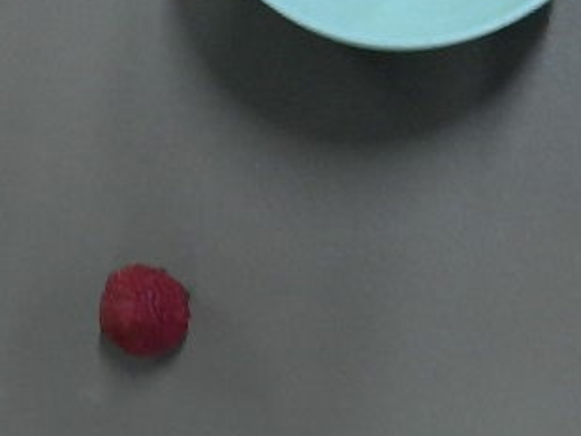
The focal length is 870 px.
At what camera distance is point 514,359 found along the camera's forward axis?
0.31 metres

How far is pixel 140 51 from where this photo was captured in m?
0.33

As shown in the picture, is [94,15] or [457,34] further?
[94,15]

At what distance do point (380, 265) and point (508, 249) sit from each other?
46 millimetres

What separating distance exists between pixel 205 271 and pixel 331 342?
5.4 centimetres

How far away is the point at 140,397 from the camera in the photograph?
0.32 meters

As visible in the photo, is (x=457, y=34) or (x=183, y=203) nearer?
(x=457, y=34)

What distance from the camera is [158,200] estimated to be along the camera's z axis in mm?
325

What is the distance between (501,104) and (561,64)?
0.03 metres

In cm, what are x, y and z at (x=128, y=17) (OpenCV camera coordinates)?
(-6.1, -7.6, 33.2)

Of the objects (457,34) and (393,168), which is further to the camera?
(393,168)

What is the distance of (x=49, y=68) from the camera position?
332mm

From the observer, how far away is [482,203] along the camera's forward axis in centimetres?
31.9

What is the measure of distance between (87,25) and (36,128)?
0.143 feet

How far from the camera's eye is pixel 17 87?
1.089ft

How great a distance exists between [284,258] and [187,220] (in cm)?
3.9

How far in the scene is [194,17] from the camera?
1.084ft

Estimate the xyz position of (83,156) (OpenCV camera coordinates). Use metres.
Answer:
(-0.078, -0.023, 0.328)

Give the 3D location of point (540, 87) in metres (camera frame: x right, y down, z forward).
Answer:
(0.090, -0.047, 0.321)

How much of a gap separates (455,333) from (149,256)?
0.382 feet

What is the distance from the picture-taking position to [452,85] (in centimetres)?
32.2
